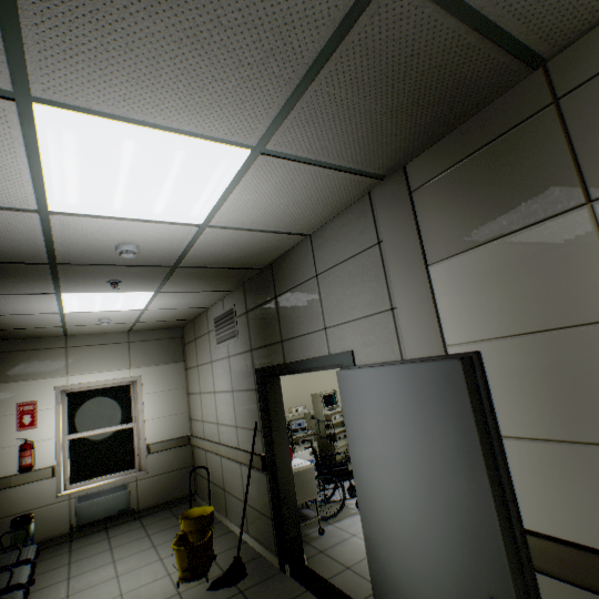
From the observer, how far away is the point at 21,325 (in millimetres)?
5048

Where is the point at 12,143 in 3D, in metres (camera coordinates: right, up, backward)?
(-1.30, 0.70, -1.61)

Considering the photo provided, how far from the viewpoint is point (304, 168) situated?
2.16 meters

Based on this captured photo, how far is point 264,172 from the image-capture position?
214cm

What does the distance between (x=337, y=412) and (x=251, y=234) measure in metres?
6.22

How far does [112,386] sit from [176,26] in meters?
6.79

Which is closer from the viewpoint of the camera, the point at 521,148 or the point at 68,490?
the point at 521,148

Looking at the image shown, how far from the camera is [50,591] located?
13.9 ft

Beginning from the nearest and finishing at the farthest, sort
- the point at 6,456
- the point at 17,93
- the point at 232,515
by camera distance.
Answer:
the point at 17,93 < the point at 232,515 < the point at 6,456

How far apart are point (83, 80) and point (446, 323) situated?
6.85 feet

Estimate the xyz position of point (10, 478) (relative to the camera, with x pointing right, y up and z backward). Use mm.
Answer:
(-4433, -2749, -5502)

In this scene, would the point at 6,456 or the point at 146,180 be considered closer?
the point at 146,180

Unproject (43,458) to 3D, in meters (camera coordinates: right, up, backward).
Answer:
(-4.14, -2.58, -5.80)

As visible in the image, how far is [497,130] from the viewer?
1.82 metres

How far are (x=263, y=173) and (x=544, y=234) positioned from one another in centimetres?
152

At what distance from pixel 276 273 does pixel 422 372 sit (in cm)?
236

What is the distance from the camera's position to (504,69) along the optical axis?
1.60 m

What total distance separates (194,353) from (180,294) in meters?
2.29

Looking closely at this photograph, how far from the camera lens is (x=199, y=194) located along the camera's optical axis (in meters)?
2.28

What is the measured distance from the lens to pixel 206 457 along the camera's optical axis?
20.3 feet

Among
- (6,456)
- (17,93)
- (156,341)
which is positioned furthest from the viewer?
(156,341)

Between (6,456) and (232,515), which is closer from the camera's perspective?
(232,515)

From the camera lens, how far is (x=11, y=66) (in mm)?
1266
